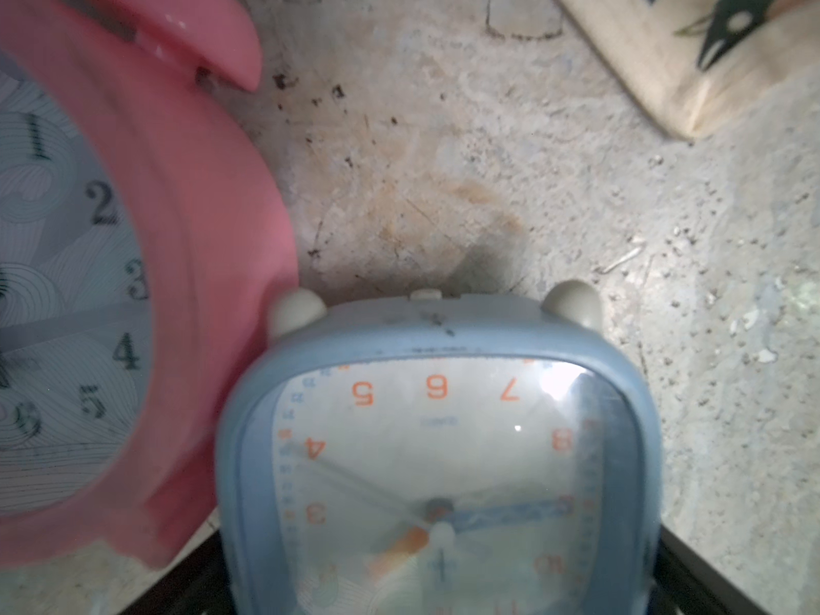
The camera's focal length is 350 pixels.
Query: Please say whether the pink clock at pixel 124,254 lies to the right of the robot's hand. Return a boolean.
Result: False
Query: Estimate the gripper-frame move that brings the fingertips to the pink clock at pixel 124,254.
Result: 6.6 cm to the left; 6.6 cm up; 0.8 cm forward
